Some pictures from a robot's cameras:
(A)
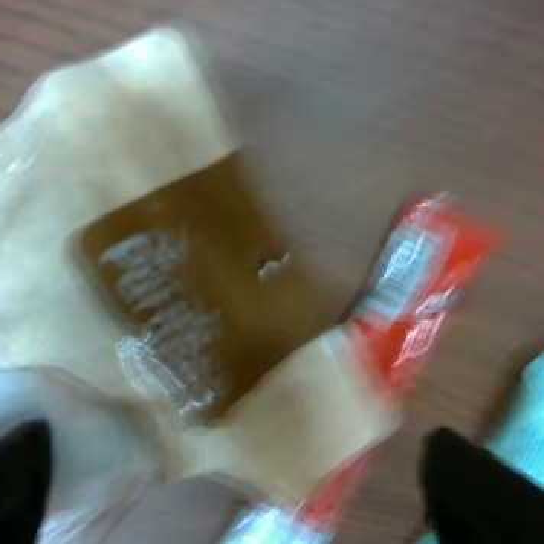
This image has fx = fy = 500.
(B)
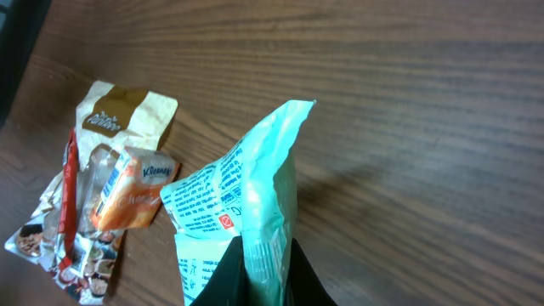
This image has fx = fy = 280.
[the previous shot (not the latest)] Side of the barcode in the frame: right.
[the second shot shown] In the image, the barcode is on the left.
